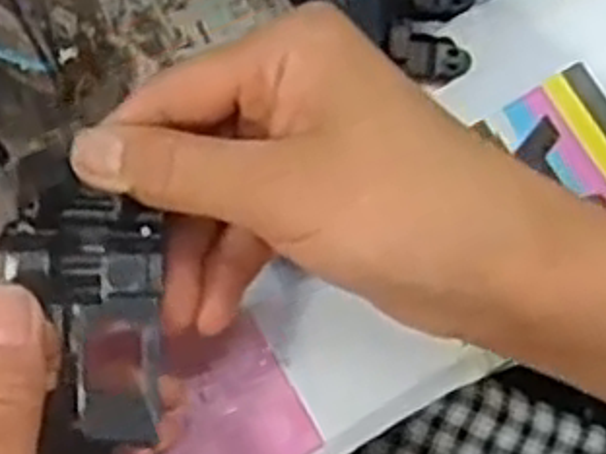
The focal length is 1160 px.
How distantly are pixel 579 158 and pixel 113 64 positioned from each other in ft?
0.496

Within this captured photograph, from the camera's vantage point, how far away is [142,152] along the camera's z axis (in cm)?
30.1

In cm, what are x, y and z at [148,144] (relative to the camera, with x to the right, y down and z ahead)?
(-4.1, -2.2, 30.1)

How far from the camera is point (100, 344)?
0.297 m

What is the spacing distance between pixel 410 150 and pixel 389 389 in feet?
0.352

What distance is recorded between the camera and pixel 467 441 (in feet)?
1.537

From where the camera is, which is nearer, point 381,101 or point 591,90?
point 381,101

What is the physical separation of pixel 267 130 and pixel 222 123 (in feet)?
0.043

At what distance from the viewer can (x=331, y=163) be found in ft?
0.938

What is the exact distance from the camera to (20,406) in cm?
28.0

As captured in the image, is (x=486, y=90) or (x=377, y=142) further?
(x=486, y=90)

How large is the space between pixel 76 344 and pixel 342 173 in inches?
3.24

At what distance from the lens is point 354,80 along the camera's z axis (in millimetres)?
291

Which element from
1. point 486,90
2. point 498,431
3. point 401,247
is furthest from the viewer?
point 498,431

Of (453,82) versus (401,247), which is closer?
(401,247)

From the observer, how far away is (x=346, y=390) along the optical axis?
36.6cm

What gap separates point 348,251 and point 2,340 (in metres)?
0.089

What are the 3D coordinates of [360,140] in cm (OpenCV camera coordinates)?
(1.4, -2.1, 28.5)

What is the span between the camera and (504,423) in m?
0.475

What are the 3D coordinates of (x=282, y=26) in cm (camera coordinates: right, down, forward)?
(-0.5, -5.3, 30.2)

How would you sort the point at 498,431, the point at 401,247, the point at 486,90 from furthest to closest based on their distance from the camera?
the point at 498,431 → the point at 486,90 → the point at 401,247

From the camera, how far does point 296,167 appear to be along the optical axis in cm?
28.8

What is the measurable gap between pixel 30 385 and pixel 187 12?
0.139 meters
